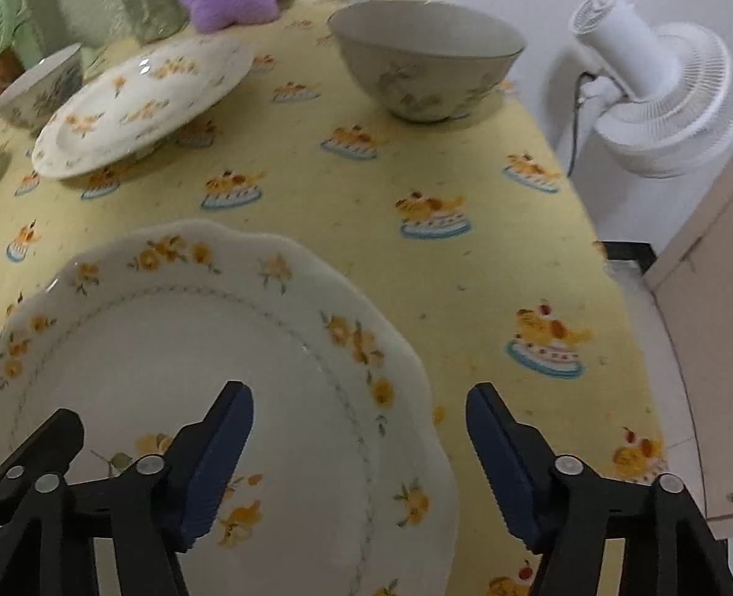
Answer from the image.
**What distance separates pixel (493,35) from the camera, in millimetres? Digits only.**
206

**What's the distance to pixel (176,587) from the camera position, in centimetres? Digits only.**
4.3

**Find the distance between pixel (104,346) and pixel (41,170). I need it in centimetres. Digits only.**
17.1

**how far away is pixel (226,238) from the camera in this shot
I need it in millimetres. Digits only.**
145

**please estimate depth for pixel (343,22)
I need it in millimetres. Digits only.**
205

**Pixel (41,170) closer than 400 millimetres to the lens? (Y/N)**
Y

